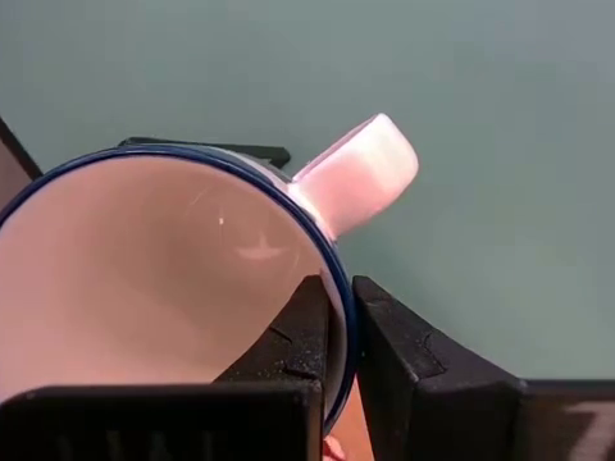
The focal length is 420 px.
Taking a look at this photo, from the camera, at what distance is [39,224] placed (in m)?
0.105

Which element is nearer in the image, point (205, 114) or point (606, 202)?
point (606, 202)

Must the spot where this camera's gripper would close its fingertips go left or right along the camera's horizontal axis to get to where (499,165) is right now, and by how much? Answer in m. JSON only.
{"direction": "right", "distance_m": 0.125}

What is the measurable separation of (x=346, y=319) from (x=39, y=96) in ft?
1.465

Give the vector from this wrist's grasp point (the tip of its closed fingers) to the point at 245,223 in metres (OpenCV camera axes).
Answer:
(-0.029, -0.020, 0.015)

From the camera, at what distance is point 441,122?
299 millimetres

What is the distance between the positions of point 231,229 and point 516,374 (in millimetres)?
284

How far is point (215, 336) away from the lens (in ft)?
0.453

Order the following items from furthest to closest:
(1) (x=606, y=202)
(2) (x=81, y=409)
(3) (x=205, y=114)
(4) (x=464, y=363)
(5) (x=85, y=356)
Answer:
(3) (x=205, y=114) > (1) (x=606, y=202) > (5) (x=85, y=356) > (4) (x=464, y=363) > (2) (x=81, y=409)

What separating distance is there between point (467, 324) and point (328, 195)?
258 mm

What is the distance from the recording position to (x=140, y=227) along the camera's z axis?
12.3cm

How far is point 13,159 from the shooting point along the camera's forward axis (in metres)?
0.426

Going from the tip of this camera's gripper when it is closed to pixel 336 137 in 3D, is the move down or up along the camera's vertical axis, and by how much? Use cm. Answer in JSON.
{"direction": "up", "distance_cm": 9.0}

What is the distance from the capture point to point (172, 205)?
0.121 metres

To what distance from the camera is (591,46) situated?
0.264 metres

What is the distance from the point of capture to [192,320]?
0.453 ft

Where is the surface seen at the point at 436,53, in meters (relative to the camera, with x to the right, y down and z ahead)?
(0.092, -0.126, 0.293)

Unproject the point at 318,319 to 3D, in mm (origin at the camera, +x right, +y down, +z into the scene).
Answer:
(2, 17, 79)

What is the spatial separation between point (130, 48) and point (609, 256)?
417mm

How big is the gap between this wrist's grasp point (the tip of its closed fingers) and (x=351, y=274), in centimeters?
23.3

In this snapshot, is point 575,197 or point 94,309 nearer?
point 94,309

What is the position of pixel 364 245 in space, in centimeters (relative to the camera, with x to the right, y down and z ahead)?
(4.6, 1.2, 33.2)

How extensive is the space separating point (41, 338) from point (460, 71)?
0.290m

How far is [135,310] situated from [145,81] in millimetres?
299

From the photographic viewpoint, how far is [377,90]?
309 mm

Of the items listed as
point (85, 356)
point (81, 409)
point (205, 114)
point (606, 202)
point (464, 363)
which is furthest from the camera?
point (205, 114)
